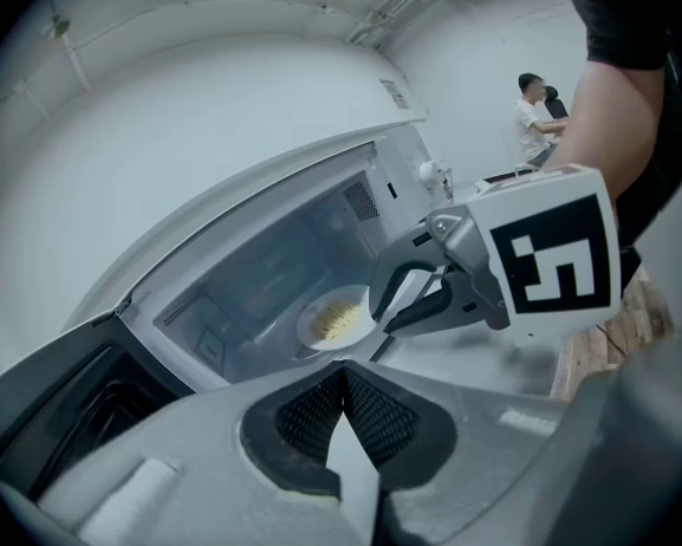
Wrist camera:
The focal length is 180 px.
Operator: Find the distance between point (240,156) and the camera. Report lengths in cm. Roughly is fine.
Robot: The camera is 104 cm from point (240,156).
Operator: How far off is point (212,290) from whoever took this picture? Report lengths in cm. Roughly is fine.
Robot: I'd say 34 cm.
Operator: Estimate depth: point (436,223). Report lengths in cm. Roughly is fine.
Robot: It's roughly 10 cm from the lens.
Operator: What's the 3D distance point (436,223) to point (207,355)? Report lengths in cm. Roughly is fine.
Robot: Around 32 cm.
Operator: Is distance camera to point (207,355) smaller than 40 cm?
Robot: yes
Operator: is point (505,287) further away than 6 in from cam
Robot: no
